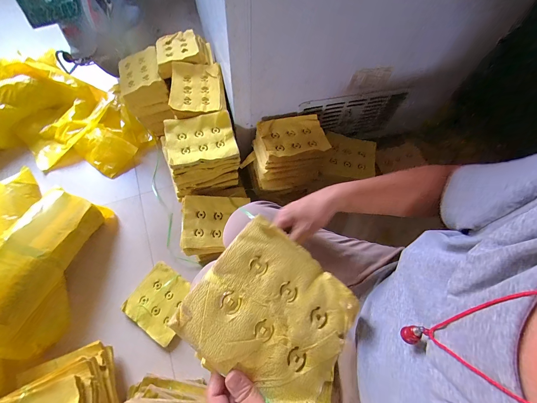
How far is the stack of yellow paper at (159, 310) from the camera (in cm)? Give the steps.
Opposite edges: (185, 279), (143, 331)
Actual size ~ 20.5 cm
Size in pixels = sqrt((185 - 143)**2 + (331 - 279)**2) = 67 px
Focal length ~ 240 px
Distance from the camera = focal length * actual size / size in pixels = 240 * 20.5 / 67 = 73.4 cm
